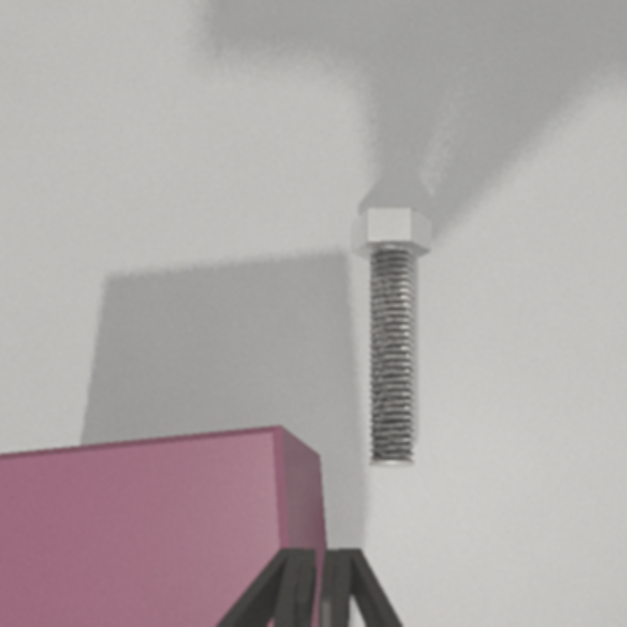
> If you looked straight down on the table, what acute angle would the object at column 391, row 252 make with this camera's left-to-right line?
89 degrees
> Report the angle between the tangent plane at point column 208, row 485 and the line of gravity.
90 degrees
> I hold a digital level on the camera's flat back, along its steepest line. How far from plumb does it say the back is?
74 degrees
